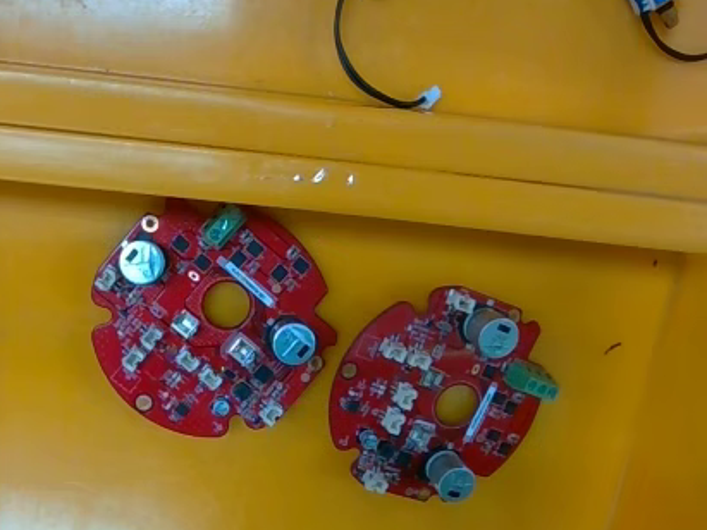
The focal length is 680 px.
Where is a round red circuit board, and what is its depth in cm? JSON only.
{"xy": [157, 343], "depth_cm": 26.0}
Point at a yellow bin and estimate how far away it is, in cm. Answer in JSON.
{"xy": [54, 26], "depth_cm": 24.2}
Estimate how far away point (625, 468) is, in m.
0.294
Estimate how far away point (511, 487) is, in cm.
29.6
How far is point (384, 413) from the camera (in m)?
0.269
